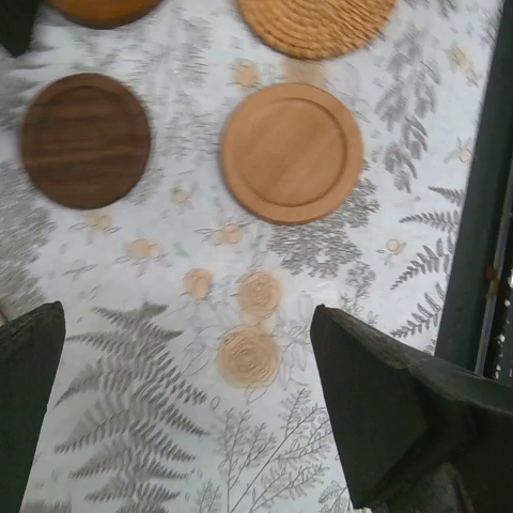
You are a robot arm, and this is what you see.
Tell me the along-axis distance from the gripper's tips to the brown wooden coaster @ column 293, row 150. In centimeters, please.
16.0 cm
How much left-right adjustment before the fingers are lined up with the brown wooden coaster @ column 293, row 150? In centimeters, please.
6.5 cm to the right
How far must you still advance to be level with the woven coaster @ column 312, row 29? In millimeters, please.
223 mm
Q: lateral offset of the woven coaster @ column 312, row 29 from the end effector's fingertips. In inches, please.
3.1 in to the right
